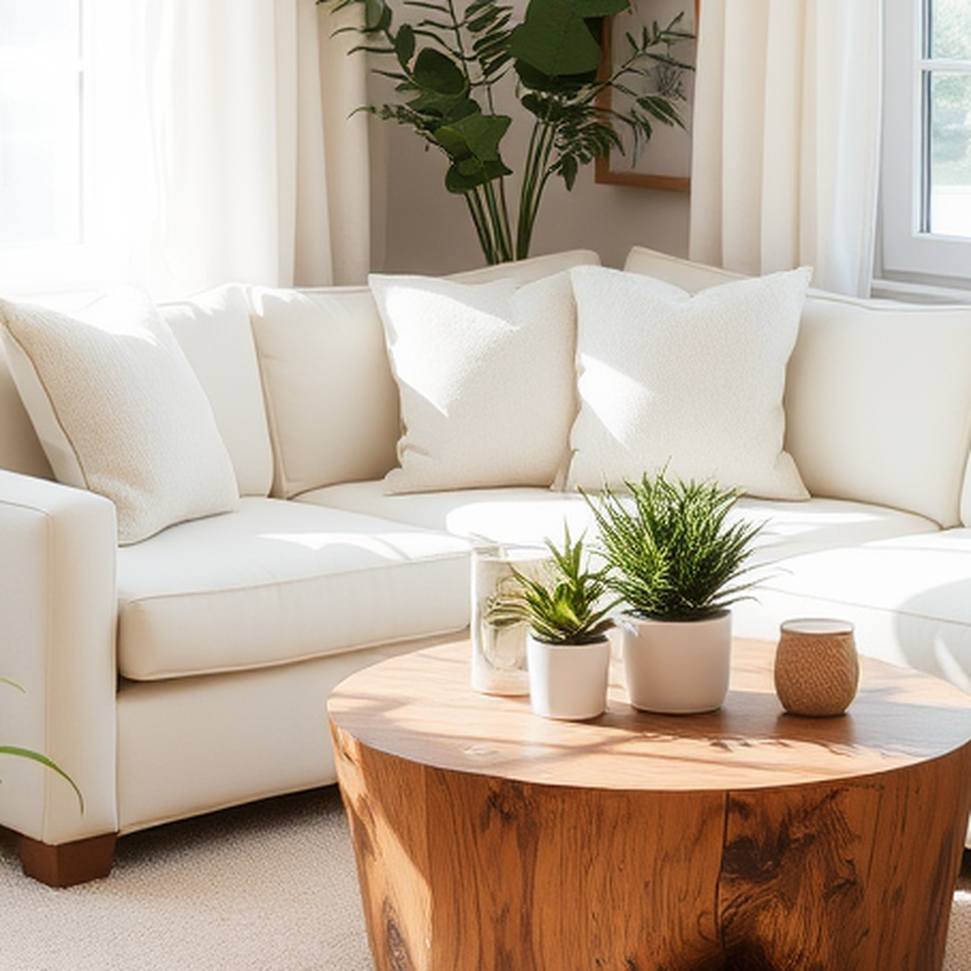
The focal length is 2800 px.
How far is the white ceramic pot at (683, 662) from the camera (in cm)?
365.0
